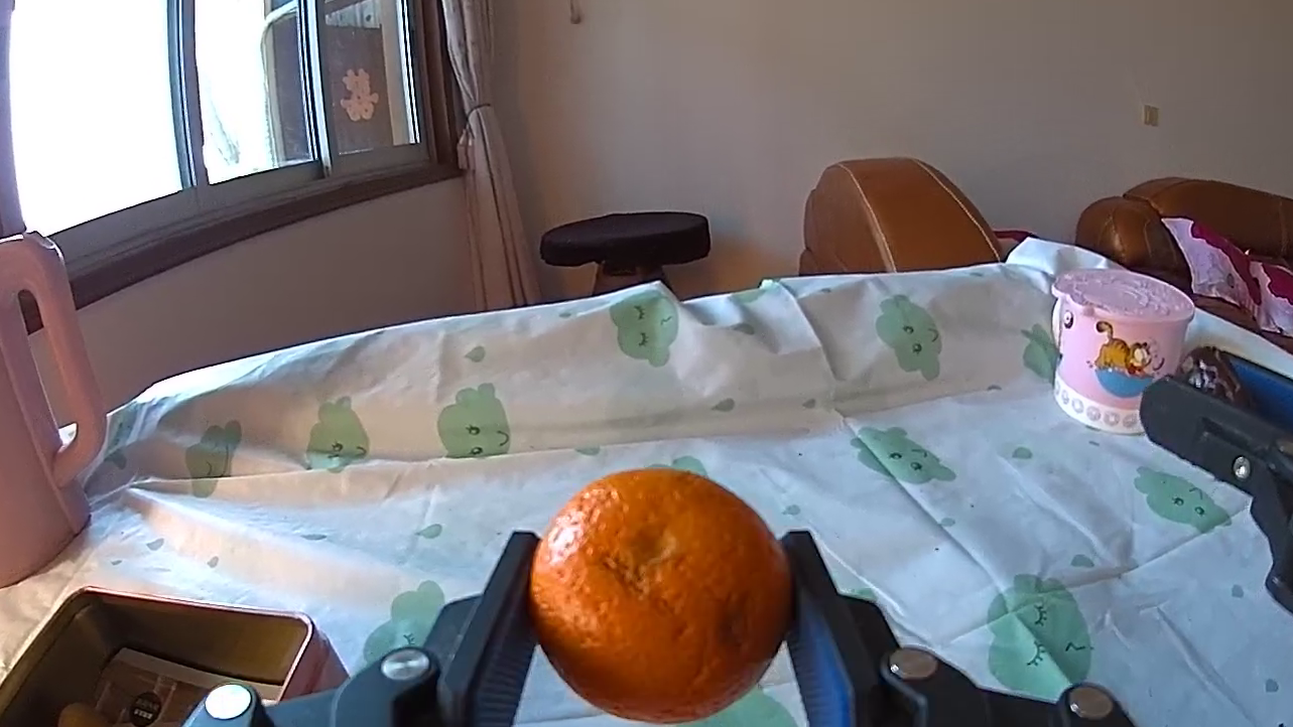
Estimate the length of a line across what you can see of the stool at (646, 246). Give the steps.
Real span ≈ 56.3 cm
Edges: (546, 262), (710, 237)
Span in the image = √((710 - 546)² + (262 - 237)²) = 166 px
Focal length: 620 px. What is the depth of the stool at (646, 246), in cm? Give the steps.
Depth = focal length × real span / span in the image = 620 × 56.3 / 166 = 210.3 cm
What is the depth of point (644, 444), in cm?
34.8
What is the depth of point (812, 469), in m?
0.31
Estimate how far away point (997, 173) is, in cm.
212.4
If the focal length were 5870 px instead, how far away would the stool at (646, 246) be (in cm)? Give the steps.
Depth = focal length × real span / span in the image = 5870 × 56.3 / 166 = 1990.8 cm
